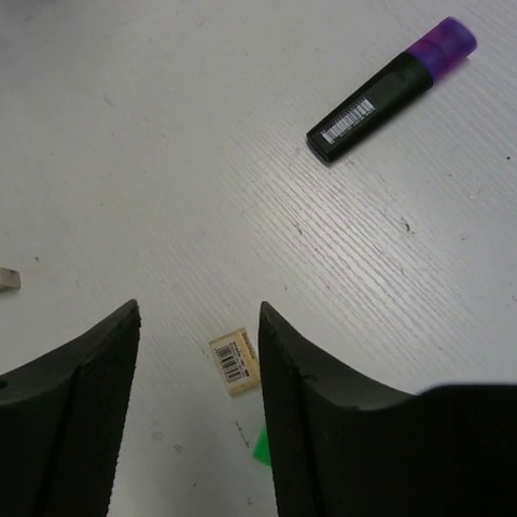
[request] Planning a pinch grasp: is the marker narrower than the 1.1 centimeters finger gap? True or false?
[reply] False
[request] Please, the length of the marker? Reply in plain English.
[reply] 10.9 centimeters, roughly.
